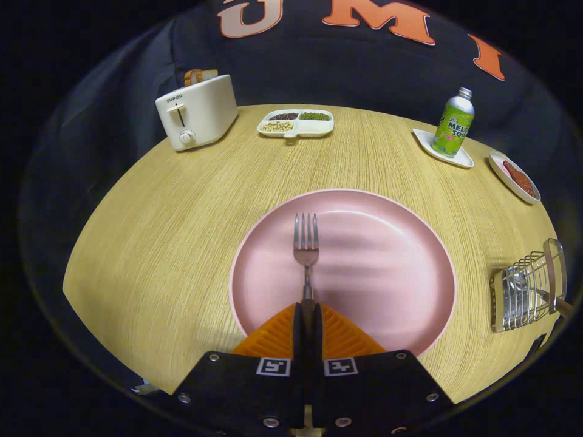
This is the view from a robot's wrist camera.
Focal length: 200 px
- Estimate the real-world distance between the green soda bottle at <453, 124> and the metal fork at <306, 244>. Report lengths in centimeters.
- 37.5 cm
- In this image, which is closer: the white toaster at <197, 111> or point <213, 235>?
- point <213, 235>
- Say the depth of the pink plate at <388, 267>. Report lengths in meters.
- 0.171 m
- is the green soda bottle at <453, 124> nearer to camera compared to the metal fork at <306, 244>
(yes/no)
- no
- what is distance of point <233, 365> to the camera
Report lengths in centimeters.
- 5.7 cm
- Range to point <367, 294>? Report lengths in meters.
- 0.157 m
